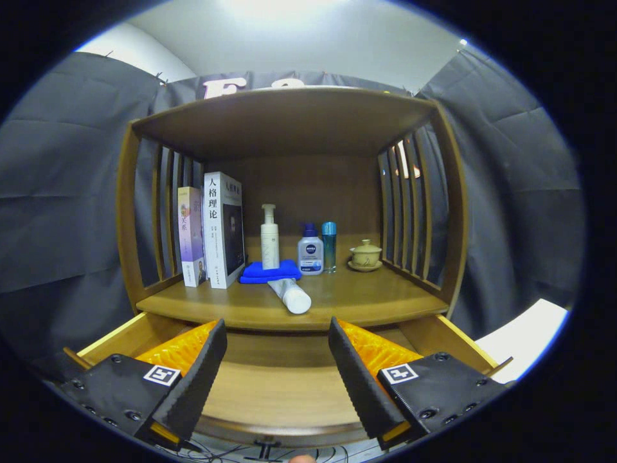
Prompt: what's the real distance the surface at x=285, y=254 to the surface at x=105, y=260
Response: 73.7 cm

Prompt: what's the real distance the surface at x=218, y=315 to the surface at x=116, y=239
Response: 74.3 cm

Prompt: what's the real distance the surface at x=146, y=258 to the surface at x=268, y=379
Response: 77.3 cm

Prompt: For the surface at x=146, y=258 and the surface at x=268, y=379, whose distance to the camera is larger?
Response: the surface at x=146, y=258

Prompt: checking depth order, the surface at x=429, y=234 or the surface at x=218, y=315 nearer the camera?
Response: the surface at x=218, y=315

